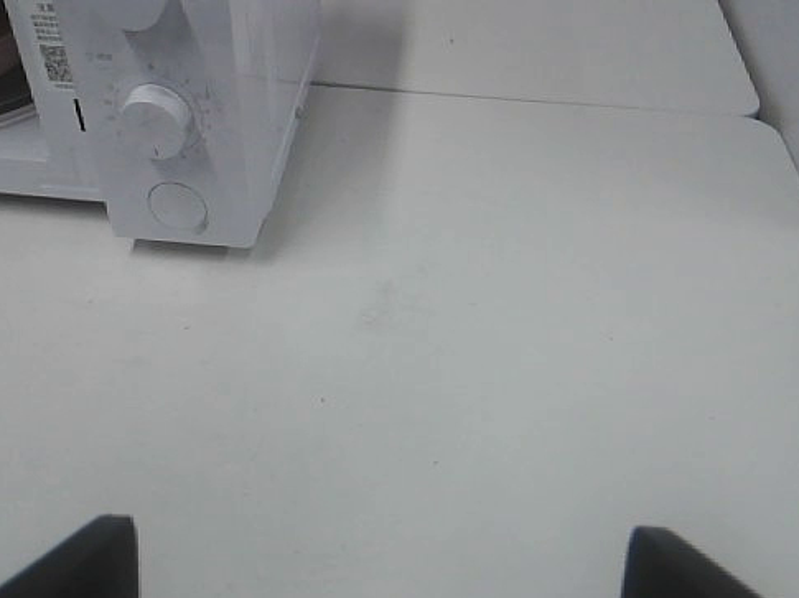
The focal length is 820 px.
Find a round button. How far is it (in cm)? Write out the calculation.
Pixel: (155, 116)
Endpoints: (137, 149), (175, 93)
Apparent size = sqrt((175 - 137)^2 + (149 - 93)^2) = 68 px
Actual size: about 3.8 cm
Depth = focal length * actual size / apparent size = 820 * 3.8 / 68 = 45.8 cm
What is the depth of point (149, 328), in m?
0.51
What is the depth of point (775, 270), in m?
0.56
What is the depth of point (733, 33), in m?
0.79
